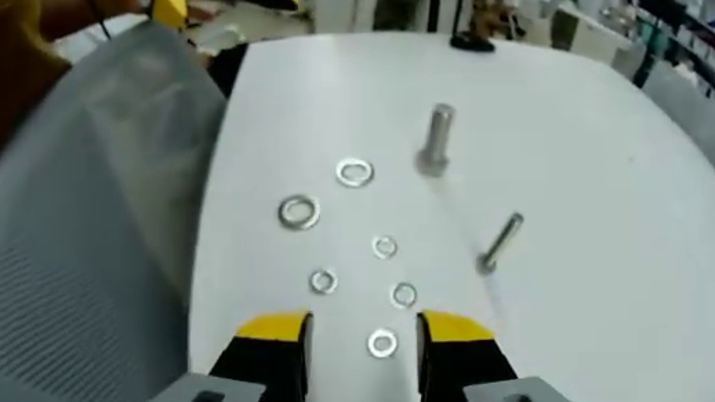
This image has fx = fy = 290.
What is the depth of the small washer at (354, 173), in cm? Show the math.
Real span ≈ 3.5 cm
Opposite edges: (336, 173), (373, 173)
Apparent span = 373 − 336 = 37 px
Depth = focal length × real span ÷ apparent span = 290 × 3.5 ÷ 37 = 27.4 cm
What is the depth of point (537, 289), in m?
0.186
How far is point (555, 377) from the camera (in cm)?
13.4
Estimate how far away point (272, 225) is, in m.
0.231
